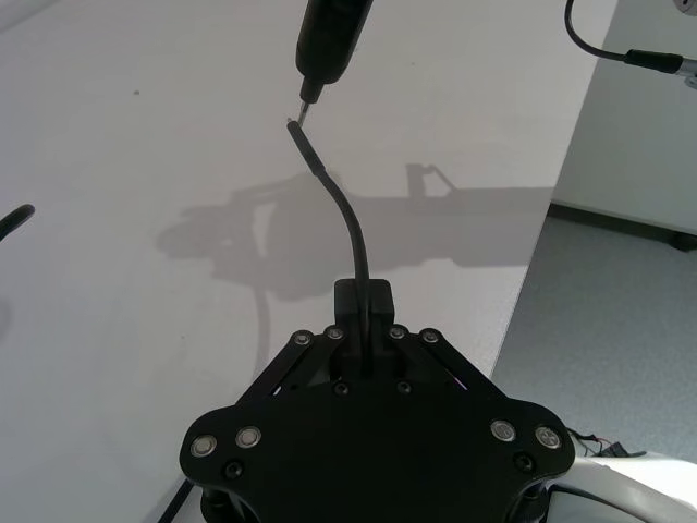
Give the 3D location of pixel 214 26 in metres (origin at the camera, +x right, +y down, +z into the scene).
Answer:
(-0.127, -0.226, 0.401)

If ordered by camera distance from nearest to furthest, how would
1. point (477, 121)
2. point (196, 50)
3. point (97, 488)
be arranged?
1. point (97, 488)
2. point (477, 121)
3. point (196, 50)

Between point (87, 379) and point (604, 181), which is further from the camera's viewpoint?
point (604, 181)

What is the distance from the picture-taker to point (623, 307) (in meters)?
1.149

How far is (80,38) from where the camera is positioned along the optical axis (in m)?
0.390

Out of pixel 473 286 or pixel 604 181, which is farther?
pixel 604 181

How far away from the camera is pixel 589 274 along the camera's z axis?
1209 mm

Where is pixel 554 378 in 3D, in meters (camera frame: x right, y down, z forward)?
(0.505, 0.275, 1.048)

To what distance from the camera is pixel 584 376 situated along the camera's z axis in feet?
3.436

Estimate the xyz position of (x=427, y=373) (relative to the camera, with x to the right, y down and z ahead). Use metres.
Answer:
(0.024, 0.033, 0.133)

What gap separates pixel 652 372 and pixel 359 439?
123.3 cm

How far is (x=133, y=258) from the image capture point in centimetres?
25.9

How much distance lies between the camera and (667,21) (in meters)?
0.807

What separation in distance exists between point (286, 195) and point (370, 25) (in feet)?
0.728

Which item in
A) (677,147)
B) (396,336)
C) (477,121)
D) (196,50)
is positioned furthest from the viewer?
(677,147)

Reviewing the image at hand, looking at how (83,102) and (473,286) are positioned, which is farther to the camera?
(83,102)

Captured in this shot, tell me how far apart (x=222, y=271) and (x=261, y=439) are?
168 millimetres

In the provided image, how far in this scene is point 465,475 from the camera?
3.53 inches

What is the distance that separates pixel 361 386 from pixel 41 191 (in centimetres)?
28.8

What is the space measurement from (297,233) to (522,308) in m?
1.027

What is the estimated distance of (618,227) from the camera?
4.269 ft

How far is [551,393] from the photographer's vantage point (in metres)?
1.028

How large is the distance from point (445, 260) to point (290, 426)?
176mm
